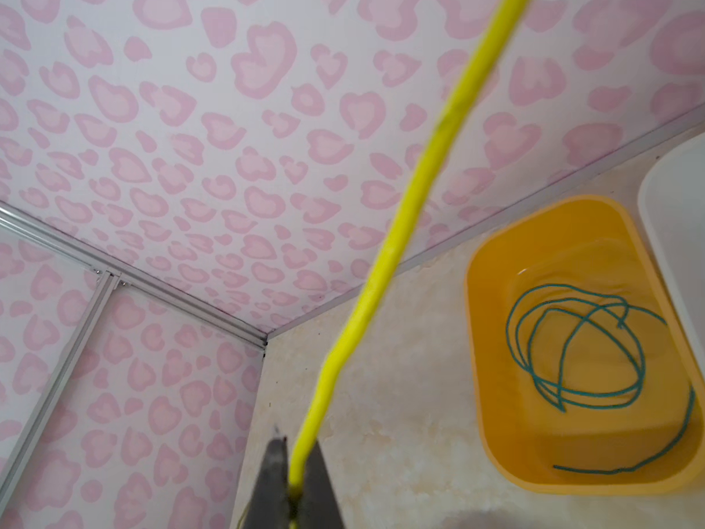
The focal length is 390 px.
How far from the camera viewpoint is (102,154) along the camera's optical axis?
0.577m

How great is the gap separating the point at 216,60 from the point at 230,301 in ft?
1.853

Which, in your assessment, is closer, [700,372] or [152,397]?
[700,372]

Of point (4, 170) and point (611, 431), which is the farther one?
point (4, 170)

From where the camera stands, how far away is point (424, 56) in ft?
1.432

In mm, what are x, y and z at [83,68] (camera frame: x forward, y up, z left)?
(464, 250, 368)

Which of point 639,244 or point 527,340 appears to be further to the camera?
point 527,340

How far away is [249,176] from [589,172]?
0.453 m

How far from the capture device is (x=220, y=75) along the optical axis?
0.464m

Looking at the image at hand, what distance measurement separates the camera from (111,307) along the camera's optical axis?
2.584ft

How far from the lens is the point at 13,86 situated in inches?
19.17

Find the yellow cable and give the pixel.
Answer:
(416, 191)

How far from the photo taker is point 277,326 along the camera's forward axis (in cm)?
96.9

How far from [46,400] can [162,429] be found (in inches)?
9.20

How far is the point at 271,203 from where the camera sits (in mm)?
634

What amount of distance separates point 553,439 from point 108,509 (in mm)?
743

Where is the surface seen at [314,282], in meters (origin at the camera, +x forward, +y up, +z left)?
(0.798, -0.033, 0.085)

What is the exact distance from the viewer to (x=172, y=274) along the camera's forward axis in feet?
2.732
